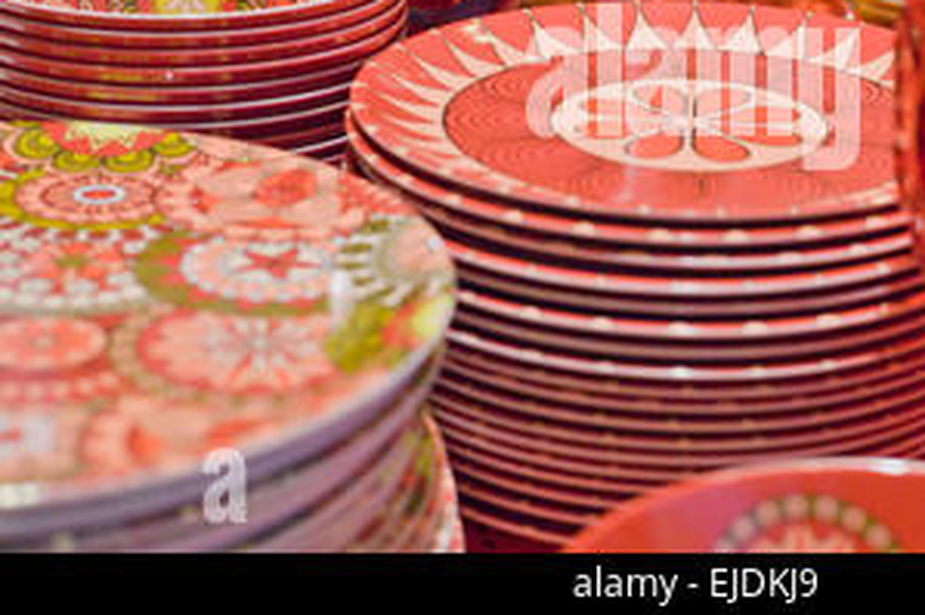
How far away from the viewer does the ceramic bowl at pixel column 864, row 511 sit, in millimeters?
707 millimeters.
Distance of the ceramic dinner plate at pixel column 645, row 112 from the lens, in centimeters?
87.6 centimeters.
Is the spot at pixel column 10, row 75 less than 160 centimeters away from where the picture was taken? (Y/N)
Y.
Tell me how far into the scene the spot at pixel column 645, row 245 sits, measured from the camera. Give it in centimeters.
75.7 centimeters.
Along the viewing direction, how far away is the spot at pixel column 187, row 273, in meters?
0.747 meters.
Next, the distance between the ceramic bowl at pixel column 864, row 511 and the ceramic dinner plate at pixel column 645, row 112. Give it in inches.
8.3 inches.
